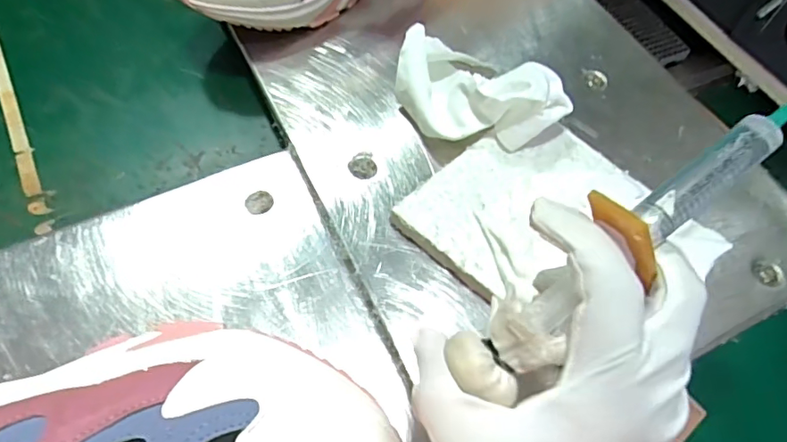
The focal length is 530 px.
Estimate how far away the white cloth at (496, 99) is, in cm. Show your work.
Edges: (399, 52), (573, 110)
Real span ≈ 11.9 cm
Apparent span = √((573 - 399)² + (110 - 52)²) = 183 px
Depth = focal length × real span / apparent span = 530 × 11.9 / 183 = 34.5 cm
